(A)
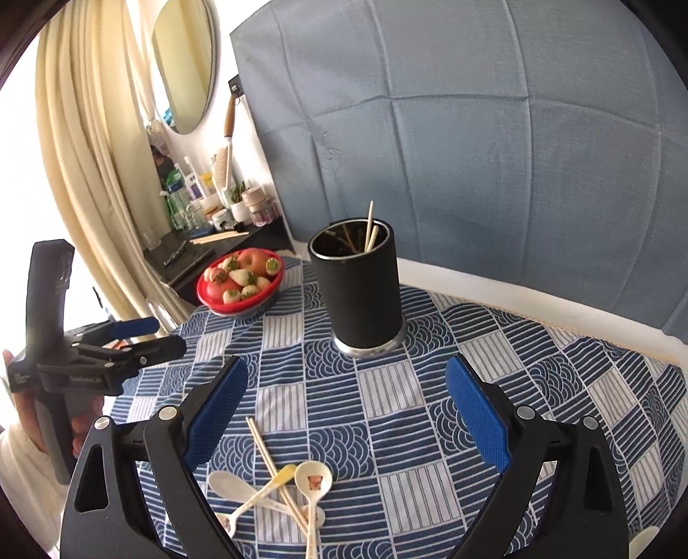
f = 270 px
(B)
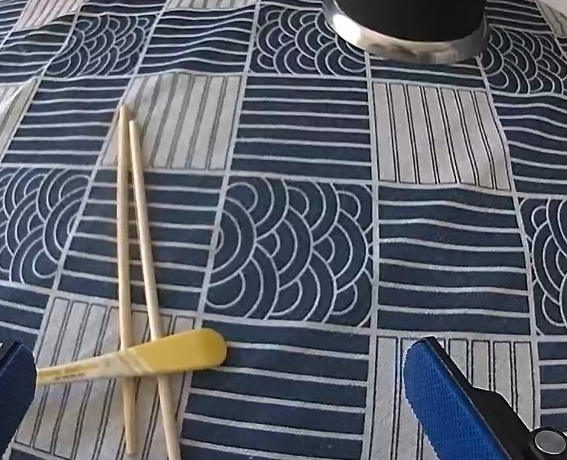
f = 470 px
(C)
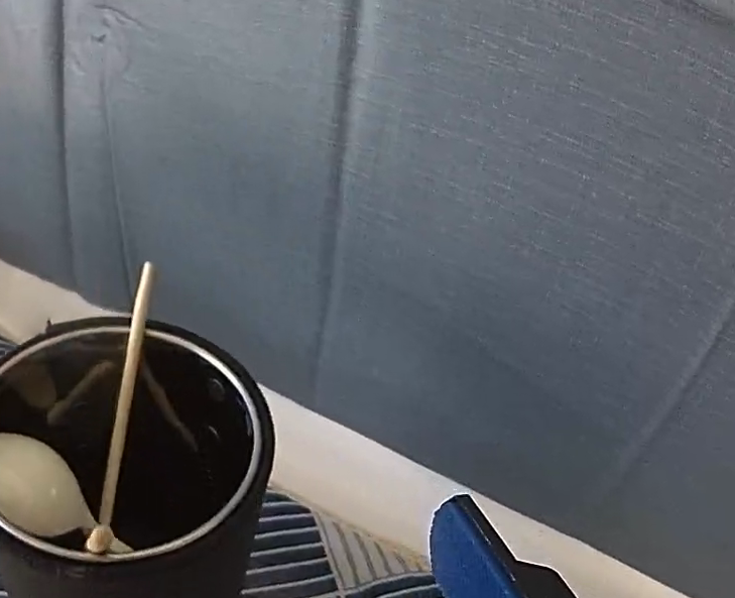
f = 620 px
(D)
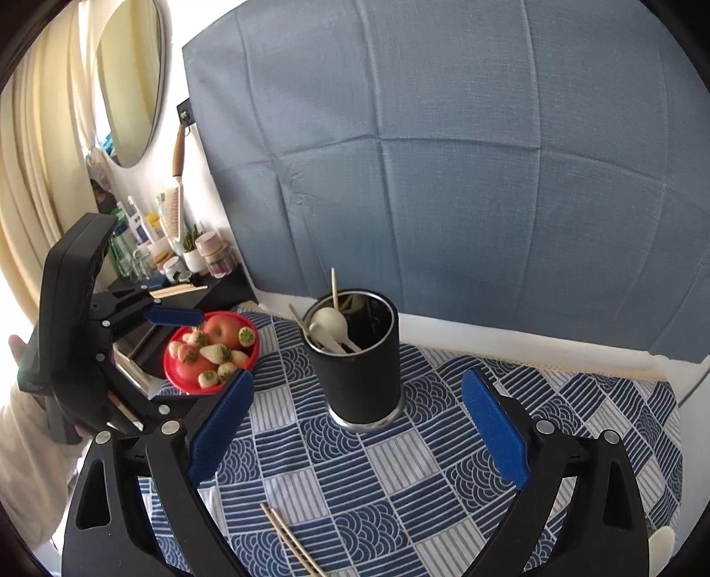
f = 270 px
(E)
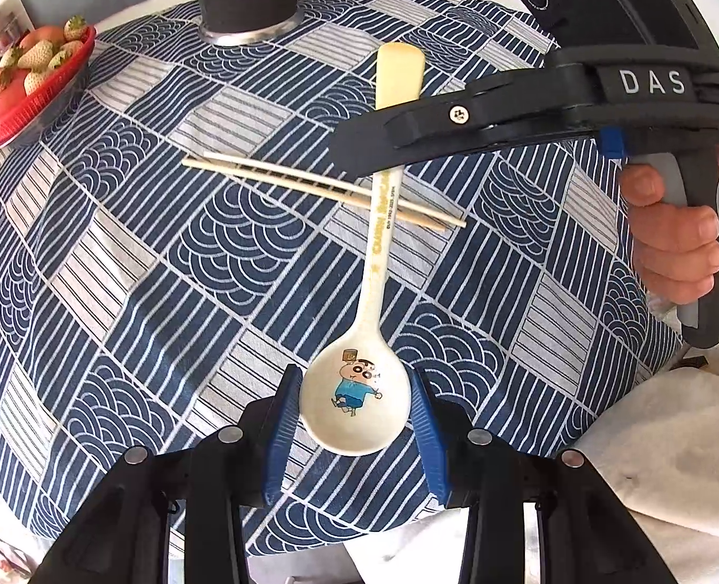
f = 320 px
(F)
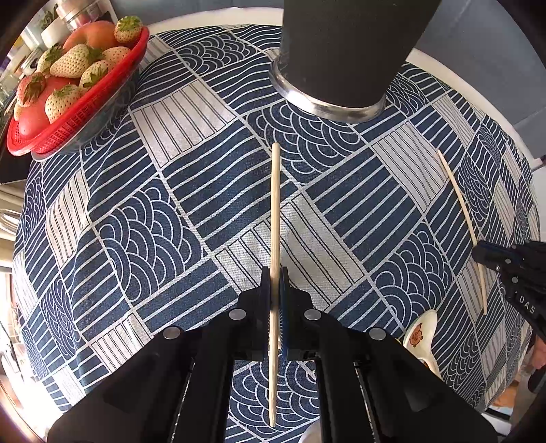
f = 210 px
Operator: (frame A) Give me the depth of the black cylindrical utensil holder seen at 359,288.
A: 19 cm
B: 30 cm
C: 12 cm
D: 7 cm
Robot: B
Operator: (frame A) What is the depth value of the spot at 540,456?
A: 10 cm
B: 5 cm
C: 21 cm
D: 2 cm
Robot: B
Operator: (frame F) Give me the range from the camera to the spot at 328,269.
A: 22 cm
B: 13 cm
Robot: B
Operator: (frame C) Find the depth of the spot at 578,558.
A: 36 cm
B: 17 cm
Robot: A
